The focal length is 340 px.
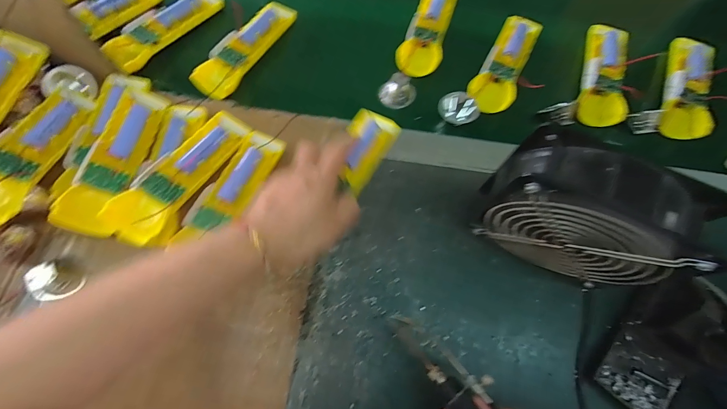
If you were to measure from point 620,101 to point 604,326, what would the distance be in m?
0.246

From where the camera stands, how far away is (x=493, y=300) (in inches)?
13.84

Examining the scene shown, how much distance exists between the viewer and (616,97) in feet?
1.246

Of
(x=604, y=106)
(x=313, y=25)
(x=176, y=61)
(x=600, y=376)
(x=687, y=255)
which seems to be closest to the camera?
(x=687, y=255)

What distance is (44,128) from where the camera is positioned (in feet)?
1.090

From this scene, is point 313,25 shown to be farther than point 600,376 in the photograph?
Yes

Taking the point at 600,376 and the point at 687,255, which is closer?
the point at 687,255

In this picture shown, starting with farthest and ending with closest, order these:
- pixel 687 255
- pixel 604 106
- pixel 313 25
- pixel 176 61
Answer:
pixel 313 25 → pixel 176 61 → pixel 604 106 → pixel 687 255

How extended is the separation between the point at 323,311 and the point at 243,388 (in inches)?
3.85

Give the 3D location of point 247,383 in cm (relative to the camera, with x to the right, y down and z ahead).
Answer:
(-10.7, 16.6, 31.1)

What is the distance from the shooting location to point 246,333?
0.324 meters

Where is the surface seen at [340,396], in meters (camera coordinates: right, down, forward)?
(-0.021, 0.181, 0.317)

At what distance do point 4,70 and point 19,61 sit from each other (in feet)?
0.053

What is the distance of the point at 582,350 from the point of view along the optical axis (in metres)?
0.329

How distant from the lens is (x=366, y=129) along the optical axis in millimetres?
349

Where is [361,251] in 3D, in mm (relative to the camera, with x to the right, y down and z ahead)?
(-3, 51, 362)

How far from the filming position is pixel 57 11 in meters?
0.321

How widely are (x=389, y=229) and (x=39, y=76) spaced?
15.75 inches

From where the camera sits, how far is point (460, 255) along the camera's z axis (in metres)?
0.364

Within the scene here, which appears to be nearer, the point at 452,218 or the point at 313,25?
the point at 452,218

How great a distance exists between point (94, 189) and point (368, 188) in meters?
0.271

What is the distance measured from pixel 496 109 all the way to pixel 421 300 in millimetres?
239

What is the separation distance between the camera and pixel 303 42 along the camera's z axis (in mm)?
603
